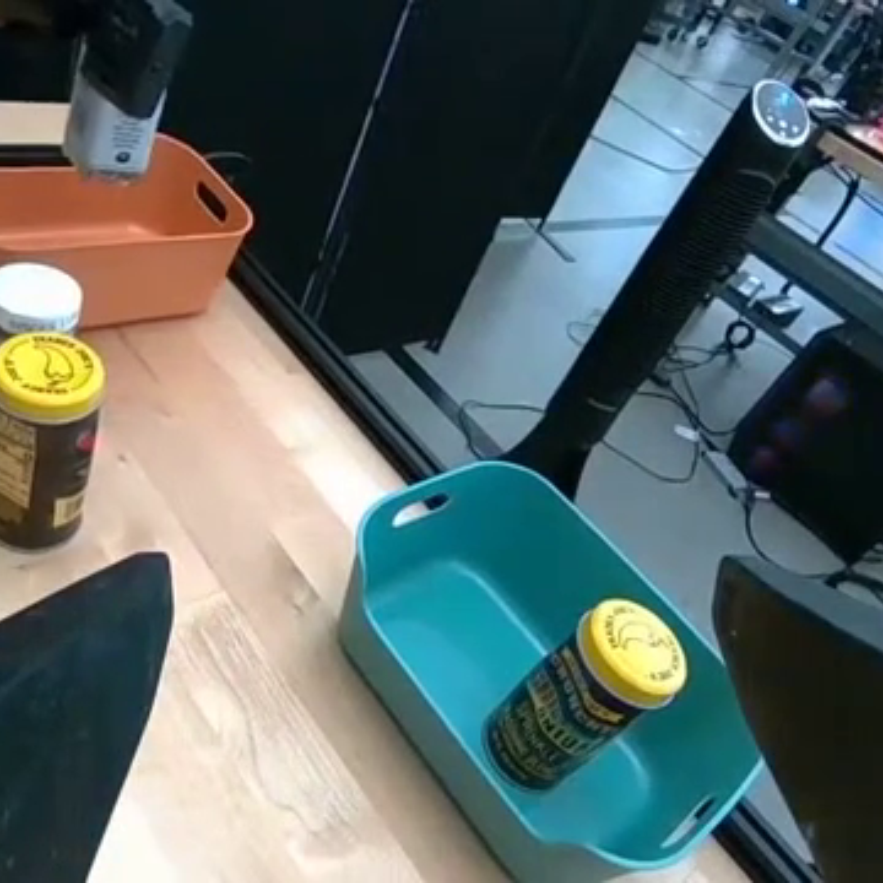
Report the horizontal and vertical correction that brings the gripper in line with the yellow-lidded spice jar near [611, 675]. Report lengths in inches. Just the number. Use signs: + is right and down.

[4, 6]

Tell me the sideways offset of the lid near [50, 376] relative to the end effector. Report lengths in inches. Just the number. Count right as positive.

-6

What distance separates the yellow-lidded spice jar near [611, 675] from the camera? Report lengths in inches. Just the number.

13

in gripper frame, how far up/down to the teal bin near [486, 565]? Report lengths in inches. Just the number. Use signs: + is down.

7

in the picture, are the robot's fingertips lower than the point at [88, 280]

yes

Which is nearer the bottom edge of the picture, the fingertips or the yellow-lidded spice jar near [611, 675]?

the yellow-lidded spice jar near [611, 675]

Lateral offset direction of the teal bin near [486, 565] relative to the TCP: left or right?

right

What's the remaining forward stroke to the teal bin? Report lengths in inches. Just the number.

13

